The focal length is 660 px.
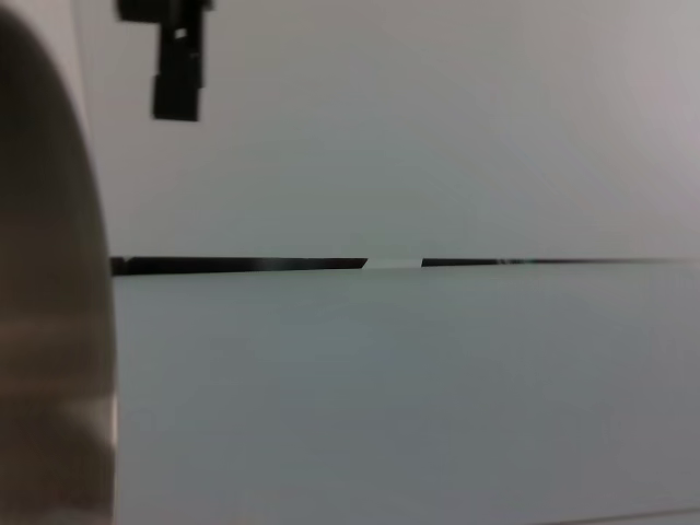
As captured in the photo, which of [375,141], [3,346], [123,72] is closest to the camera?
[3,346]

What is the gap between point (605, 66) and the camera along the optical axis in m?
0.773

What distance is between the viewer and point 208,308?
78.4 cm

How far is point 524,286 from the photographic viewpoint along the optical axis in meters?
0.862

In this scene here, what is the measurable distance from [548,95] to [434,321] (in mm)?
296

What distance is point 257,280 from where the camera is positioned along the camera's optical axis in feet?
2.746

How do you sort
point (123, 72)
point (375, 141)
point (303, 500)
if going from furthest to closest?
point (375, 141) → point (123, 72) → point (303, 500)

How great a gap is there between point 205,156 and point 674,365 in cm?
58.3

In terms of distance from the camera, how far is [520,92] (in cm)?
77.4

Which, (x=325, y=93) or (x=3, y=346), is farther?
(x=325, y=93)

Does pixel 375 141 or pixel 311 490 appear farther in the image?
pixel 375 141

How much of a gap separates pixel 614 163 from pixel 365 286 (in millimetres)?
349

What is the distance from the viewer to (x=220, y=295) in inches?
31.74

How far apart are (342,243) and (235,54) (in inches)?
10.62

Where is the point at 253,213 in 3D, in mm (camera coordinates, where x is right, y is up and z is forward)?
(-129, 62, 818)

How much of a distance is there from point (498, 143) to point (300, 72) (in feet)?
0.833

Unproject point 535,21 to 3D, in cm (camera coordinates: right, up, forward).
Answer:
(19.5, 26.6, 73.2)

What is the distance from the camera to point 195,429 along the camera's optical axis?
0.627 m

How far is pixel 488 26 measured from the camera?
2.390ft

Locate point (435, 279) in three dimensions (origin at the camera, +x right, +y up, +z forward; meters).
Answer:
(0.102, -0.020, 0.861)

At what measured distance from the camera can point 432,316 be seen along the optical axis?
2.609ft

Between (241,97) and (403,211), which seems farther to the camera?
(403,211)

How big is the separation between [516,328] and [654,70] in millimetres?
344
